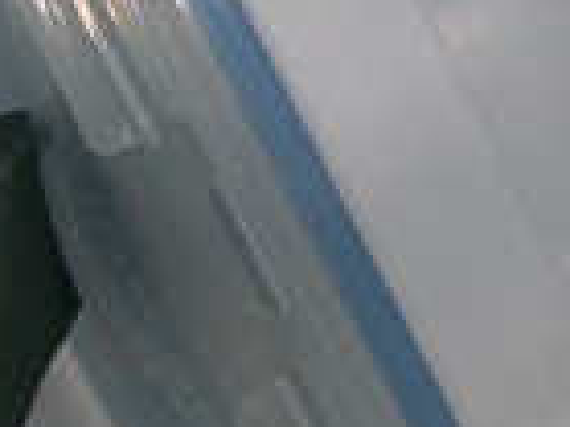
Compute the depth of the box at (440, 108) in camera coordinates. Give it in millimeters. Roughly is fine. Answer in a sentence. I'd say 88 mm.
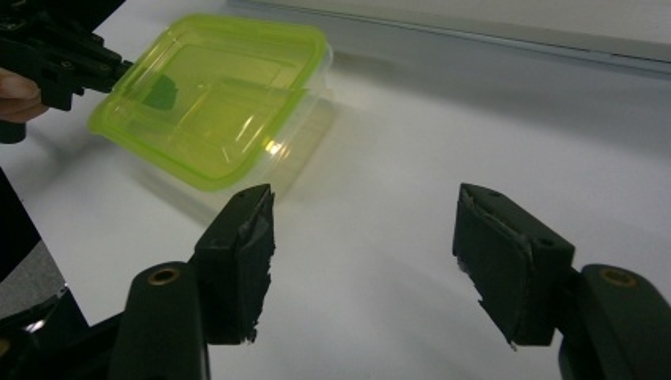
Compute the depth of the spot at pixel (105, 208) in camera coordinates. Give it in millimeters. Roughly is fine. Answer in a sentence. I'd say 266 mm.
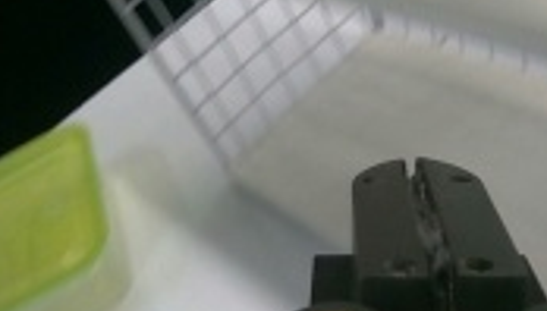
Compute the depth of the green-lidded box at (23, 230) in camera coordinates. Give it in millimeters. Roughly is fine. Answer in a sentence. I'd say 446 mm.
